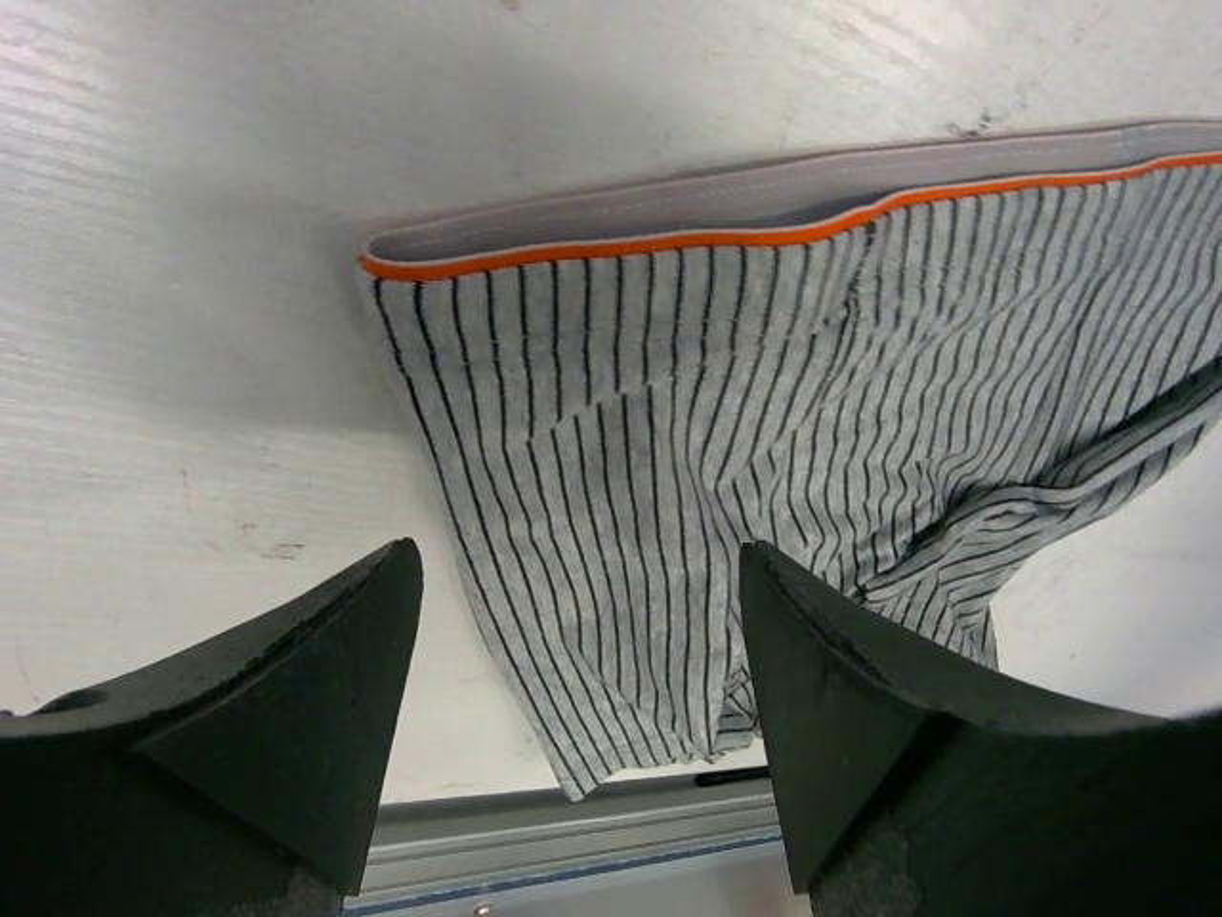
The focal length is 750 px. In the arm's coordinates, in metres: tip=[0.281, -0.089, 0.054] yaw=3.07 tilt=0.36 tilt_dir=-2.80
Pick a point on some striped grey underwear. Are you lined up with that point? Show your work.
Striped grey underwear: at (898, 363)
Going straight down, the gripper lands at: (534, 435)
Error right in the picture ≈ 0.106 m
Error up in the picture ≈ -0.007 m (as if seen from straight overhead; perspective puts the point's pixel above the landing spot)
Picture right, in the arm's axes = (cos(yaw), sin(yaw)) = (cos(3.07), sin(3.07)) = (-0.997, 0.072)
Picture up, in the arm's axes = (-sin(yaw), cos(yaw)) = (-0.072, -0.997)
Move = error right * picture right + error up * picture up = 0.106 * (-0.997, 0.072) + (-0.007) * (-0.072, -0.997) = (-0.105, 0.015) m
New position = tip + move = (0.281, -0.089) + (-0.105, 0.015) = (0.176, -0.074) m
Length of the move = sqrt((-0.105)^2 + 0.015^2) = 0.106 m
Lined up (within 0.02 m)? 0.106 >= 0.02, so no
